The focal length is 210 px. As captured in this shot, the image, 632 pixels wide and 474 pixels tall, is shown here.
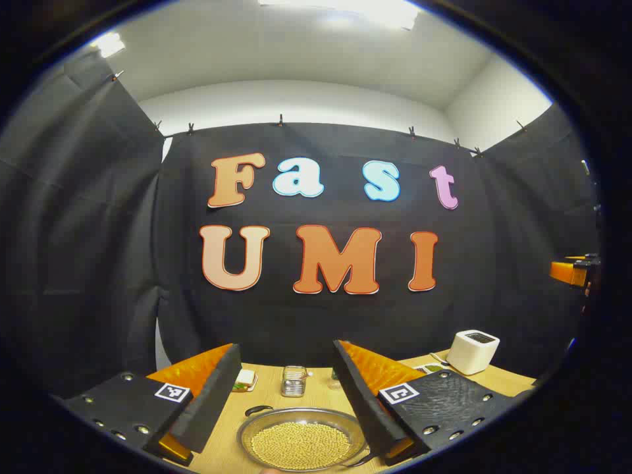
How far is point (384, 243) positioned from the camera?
903mm

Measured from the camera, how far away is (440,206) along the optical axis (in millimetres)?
973

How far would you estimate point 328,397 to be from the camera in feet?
1.603

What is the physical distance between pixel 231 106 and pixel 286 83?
496 millimetres

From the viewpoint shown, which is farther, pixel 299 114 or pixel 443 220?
pixel 299 114

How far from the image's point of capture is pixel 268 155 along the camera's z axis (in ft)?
3.138

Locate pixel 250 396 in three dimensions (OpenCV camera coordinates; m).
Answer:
(-0.178, 0.572, 0.453)

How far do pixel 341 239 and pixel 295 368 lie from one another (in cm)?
59.9

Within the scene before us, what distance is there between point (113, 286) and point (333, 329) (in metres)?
0.915

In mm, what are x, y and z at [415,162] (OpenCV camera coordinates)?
(565, -464, 1013)

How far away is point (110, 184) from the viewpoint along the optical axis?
48.7 centimetres

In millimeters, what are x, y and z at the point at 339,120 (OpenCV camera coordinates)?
(181, -849, 1169)

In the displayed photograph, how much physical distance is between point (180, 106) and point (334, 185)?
1341 millimetres

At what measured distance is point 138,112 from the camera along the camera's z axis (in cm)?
56.9

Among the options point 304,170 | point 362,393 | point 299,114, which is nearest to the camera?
point 362,393

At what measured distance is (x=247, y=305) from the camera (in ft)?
2.653

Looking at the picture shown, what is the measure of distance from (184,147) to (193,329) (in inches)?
43.34

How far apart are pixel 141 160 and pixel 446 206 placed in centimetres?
157.5

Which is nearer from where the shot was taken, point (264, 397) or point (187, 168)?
point (264, 397)

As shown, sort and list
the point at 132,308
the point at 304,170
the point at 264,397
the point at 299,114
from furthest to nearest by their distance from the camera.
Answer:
the point at 299,114 → the point at 304,170 → the point at 132,308 → the point at 264,397

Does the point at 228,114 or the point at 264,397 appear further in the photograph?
the point at 228,114

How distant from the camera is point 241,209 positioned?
881 millimetres

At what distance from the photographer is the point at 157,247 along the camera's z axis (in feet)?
2.463
